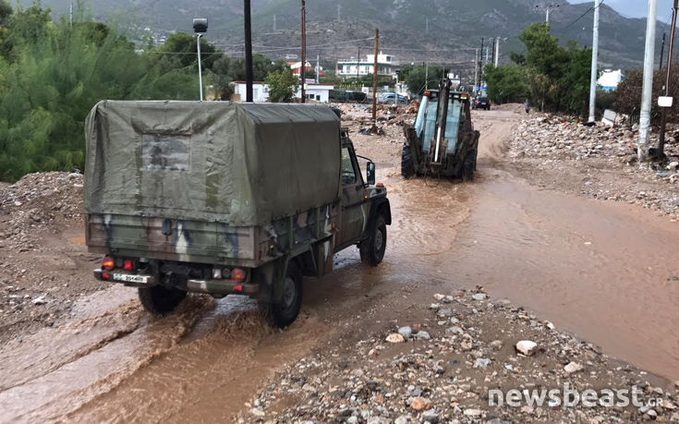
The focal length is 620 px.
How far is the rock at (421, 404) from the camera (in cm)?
483.6
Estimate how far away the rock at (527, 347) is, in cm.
592.2
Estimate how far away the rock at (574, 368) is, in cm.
554.3
